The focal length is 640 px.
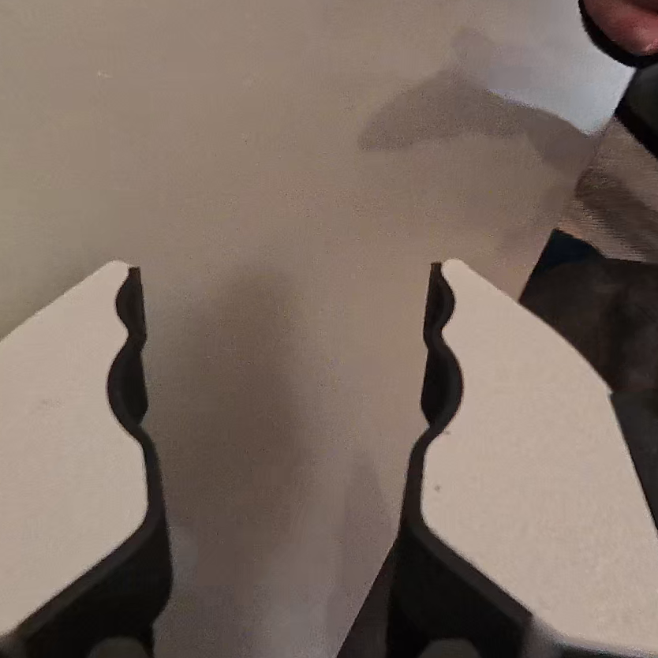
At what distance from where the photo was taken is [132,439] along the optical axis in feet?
0.267

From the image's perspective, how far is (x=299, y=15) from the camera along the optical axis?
0.255 meters

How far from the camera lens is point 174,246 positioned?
0.669ft

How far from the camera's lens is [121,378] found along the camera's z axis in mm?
94

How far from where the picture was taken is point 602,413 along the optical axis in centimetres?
9.0

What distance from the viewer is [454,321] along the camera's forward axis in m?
0.106

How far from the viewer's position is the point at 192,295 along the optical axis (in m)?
0.201

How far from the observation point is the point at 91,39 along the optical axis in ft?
0.707
